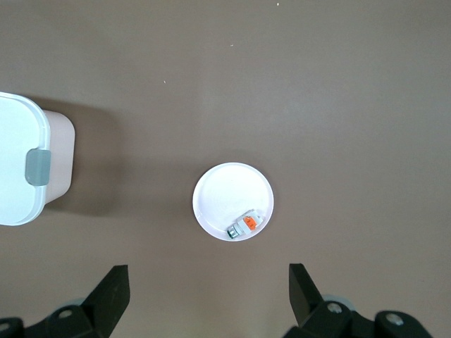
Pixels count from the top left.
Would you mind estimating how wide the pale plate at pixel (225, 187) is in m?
0.186

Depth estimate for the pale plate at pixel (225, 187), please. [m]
0.627

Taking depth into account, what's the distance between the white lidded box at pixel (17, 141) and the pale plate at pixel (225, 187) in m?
0.406

